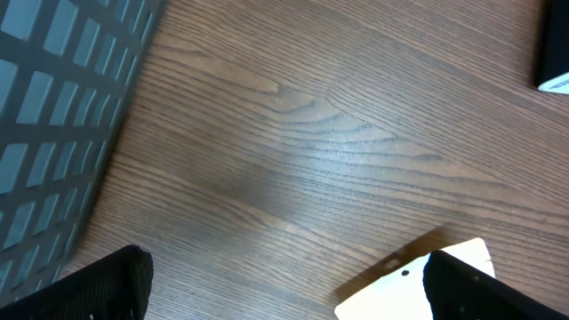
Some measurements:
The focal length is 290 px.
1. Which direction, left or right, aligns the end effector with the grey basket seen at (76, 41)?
left
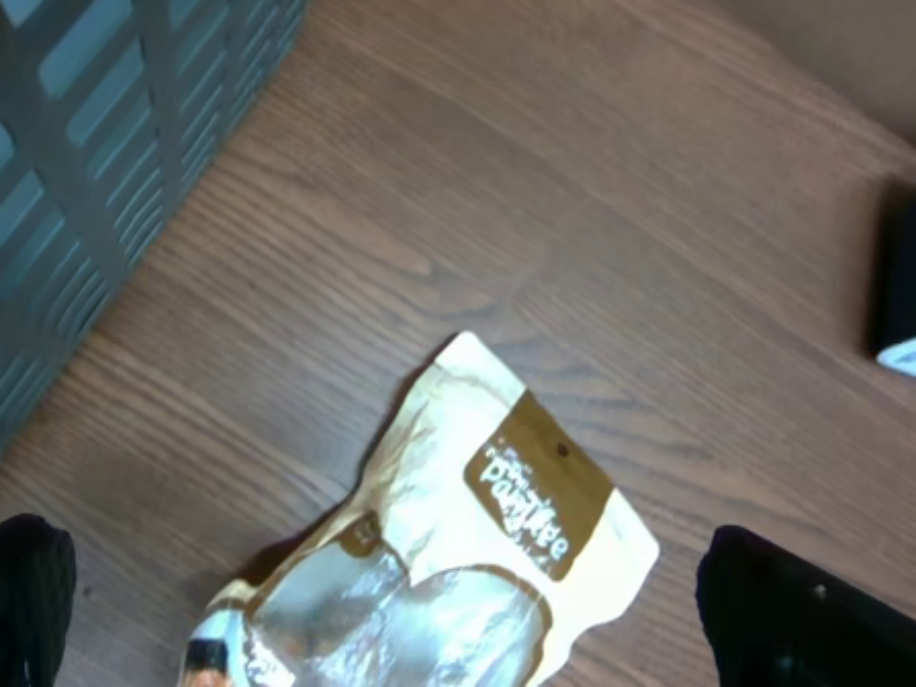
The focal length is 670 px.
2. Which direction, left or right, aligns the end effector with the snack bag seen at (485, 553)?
right
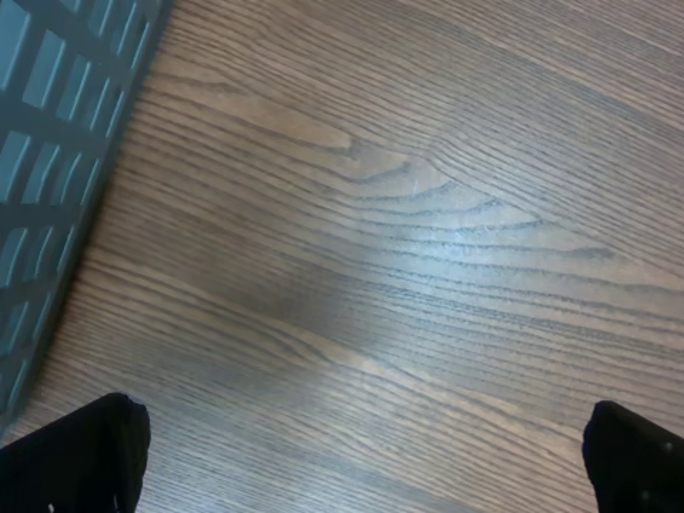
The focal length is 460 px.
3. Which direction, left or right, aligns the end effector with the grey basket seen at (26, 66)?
left
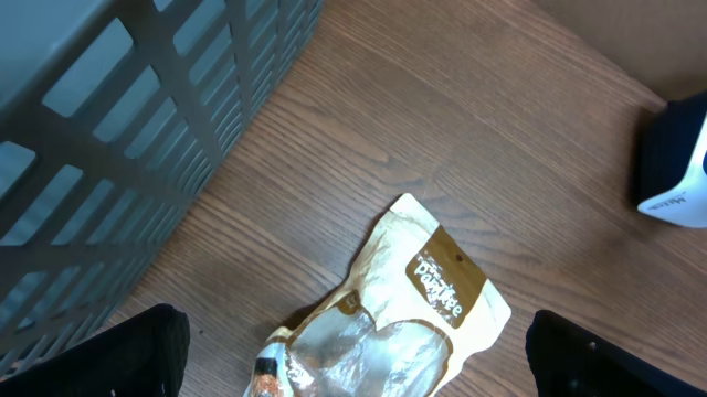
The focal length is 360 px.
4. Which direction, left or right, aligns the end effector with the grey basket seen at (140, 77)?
left
